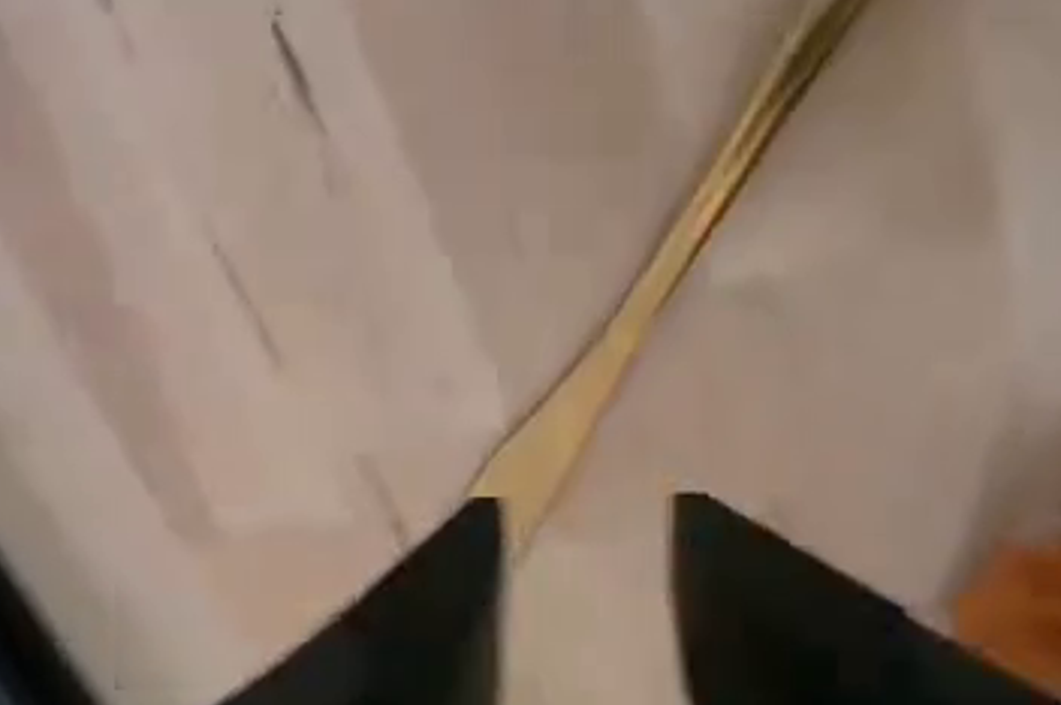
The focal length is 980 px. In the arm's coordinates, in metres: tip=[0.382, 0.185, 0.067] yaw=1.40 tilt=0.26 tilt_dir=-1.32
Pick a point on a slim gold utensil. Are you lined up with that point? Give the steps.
Slim gold utensil: pixel (743, 158)
Going straight down, the gripper lands at: (658, 322)
Gap right in the image ≈ 0.011 m
Gap up in the image ≈ 0.029 m
Image right, in the arm's axes = (cos(yaw), sin(yaw)) = (cos(1.40), sin(1.40)) = (0.170, 0.985)
Image up, in the arm's axes = (-sin(yaw), cos(yaw)) = (-0.985, 0.170)
Move = gap right × image right + gap up × image up = 0.011 × (0.170, 0.985) + 0.029 × (-0.985, 0.170) = (-0.027, 0.016) m
New position = tip + move = (0.382, 0.185) + (-0.027, 0.016) = (0.355, 0.201) m
Distance to move = √((-0.027)² + 0.016²) = 0.031 m
Lined up (within 0.02 m)? 0.031 ≥ 0.02, so no
